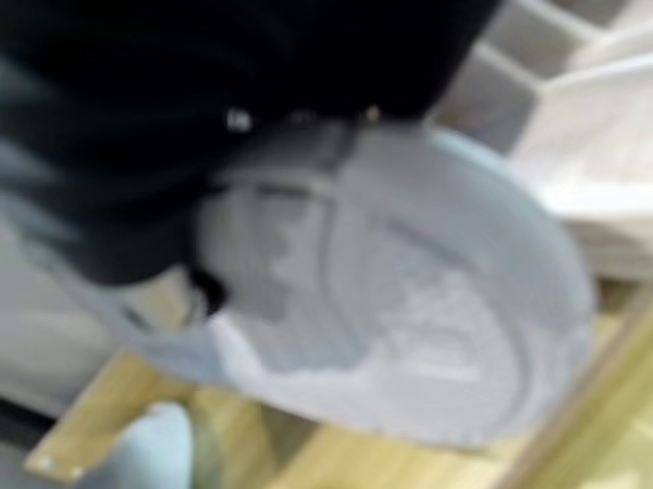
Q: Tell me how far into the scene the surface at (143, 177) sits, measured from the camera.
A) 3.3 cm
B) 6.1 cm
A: B
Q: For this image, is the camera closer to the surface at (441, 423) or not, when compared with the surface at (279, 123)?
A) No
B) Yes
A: A
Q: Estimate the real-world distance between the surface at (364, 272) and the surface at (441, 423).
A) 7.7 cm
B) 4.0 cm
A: A
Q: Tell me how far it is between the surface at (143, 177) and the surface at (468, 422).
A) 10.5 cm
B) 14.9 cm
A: B
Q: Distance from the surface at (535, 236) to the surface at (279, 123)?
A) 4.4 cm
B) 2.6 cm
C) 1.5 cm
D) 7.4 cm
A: D
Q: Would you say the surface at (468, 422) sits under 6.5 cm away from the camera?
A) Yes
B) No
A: B
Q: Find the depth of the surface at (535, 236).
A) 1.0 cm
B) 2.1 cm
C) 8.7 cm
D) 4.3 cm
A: C
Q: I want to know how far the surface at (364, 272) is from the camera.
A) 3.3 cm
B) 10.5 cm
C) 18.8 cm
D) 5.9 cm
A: B
